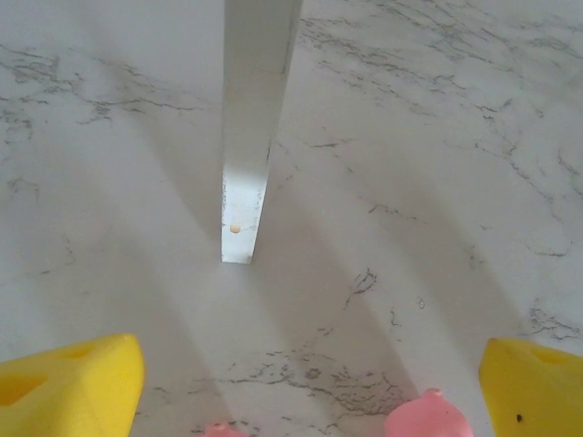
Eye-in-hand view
**To get the translucent pink rounded toy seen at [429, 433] centred in the shot as soon as possible, should the camera turn left or right?**
Right.

**For a grab at the centre of this view, which way would the grab be too far relative to the translucent pink rounded toy, right or left?**
Left.

